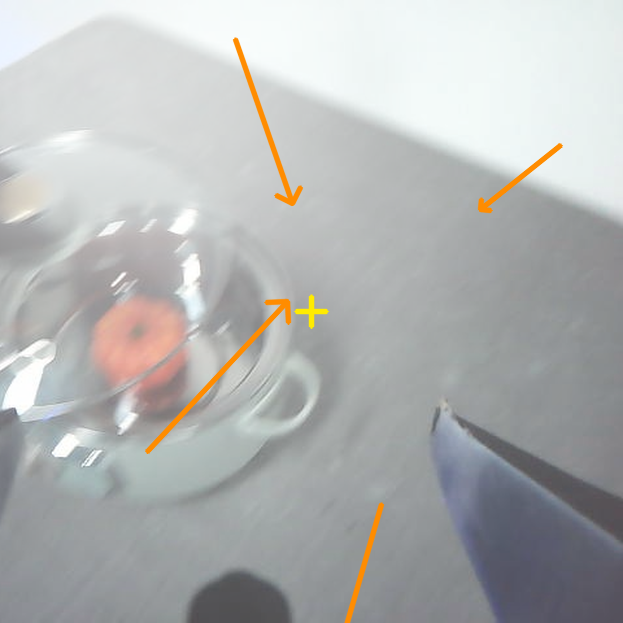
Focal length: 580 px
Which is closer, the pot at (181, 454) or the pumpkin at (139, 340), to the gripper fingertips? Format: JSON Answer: {"value": "pot"}
